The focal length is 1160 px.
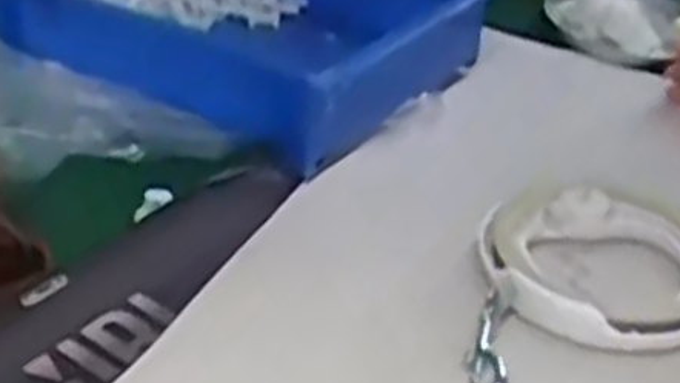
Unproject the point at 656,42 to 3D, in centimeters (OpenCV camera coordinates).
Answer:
(24.0, -11.3, 87.2)

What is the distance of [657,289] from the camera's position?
59.7 centimetres

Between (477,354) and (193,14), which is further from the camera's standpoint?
(193,14)

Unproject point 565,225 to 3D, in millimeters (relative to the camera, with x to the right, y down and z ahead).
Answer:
(126, 19, 646)

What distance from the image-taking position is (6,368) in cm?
52.9

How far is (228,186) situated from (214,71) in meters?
0.085

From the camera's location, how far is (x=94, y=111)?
70.8cm

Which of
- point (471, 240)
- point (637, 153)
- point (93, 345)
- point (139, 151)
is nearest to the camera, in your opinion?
point (93, 345)

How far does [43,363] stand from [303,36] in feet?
1.147

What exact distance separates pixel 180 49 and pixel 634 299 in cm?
31.8

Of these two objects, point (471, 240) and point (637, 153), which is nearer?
point (471, 240)

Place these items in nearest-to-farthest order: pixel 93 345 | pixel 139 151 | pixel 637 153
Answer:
pixel 93 345, pixel 139 151, pixel 637 153

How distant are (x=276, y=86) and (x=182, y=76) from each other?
0.237 feet

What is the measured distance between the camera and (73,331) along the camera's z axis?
556 millimetres

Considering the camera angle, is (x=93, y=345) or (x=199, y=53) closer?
(x=93, y=345)

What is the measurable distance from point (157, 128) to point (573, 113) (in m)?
0.297

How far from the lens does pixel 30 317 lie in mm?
564

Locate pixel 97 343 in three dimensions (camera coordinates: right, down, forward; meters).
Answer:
(-0.113, 0.071, 0.548)

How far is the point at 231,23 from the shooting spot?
0.816 meters

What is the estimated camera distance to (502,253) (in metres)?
0.610

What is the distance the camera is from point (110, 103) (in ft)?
2.316

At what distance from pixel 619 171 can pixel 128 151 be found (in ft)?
1.107

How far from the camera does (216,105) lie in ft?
2.354
